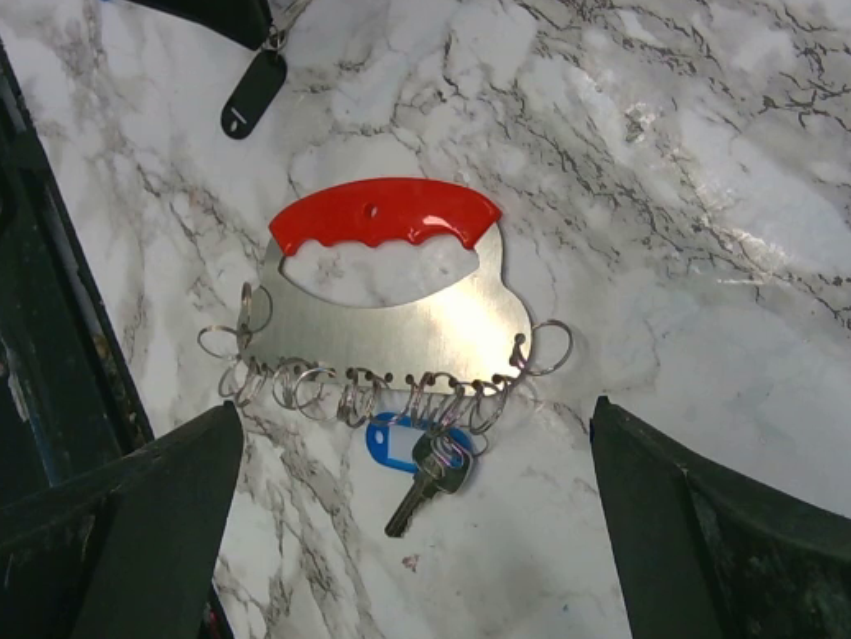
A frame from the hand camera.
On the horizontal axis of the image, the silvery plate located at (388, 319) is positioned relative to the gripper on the left.
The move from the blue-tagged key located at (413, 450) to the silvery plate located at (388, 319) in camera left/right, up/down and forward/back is 0.01 metres to the left, 0.05 metres up and 0.01 metres forward.
